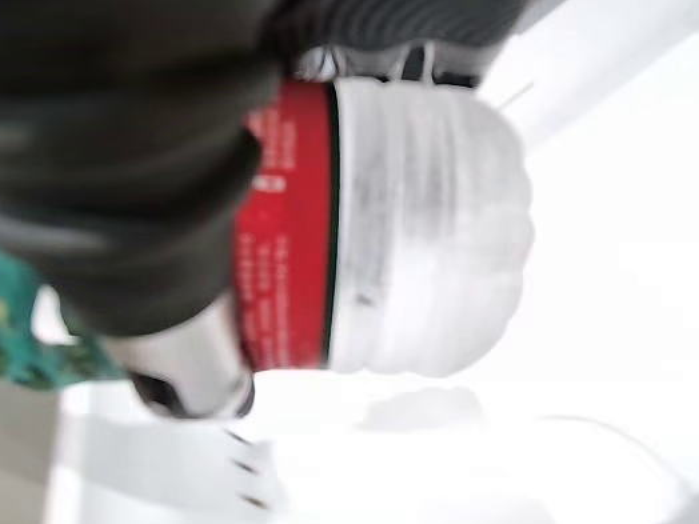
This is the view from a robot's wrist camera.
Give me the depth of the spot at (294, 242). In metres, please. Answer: 0.08 m
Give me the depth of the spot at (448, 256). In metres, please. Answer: 0.09 m
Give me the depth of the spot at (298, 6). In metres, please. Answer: 0.06 m
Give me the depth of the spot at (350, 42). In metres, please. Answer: 0.08 m
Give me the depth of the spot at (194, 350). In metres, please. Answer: 0.08 m
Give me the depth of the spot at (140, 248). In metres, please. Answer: 0.05 m
